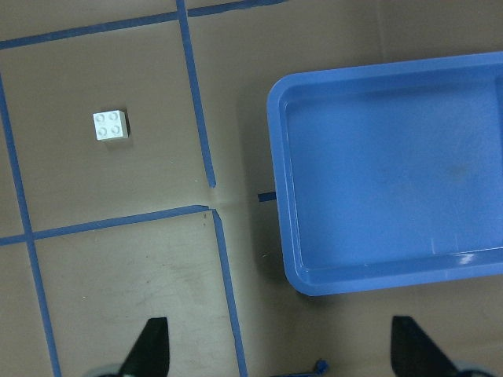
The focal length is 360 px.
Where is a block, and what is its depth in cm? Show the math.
Pixel: (110, 124)
Edges: (94, 128), (127, 123)
Size in pixels = √((127 − 94)² + (128 − 123)²) = 33 px
Physical size ≈ 3.9 cm
Depth = focal length × physical size / size in pixels = 360 × 3.9 / 33 = 42.5 cm
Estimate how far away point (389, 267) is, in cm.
45.5
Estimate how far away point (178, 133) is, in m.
0.458
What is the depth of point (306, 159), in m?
0.458
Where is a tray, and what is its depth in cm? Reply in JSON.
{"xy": [392, 173], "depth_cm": 46.0}
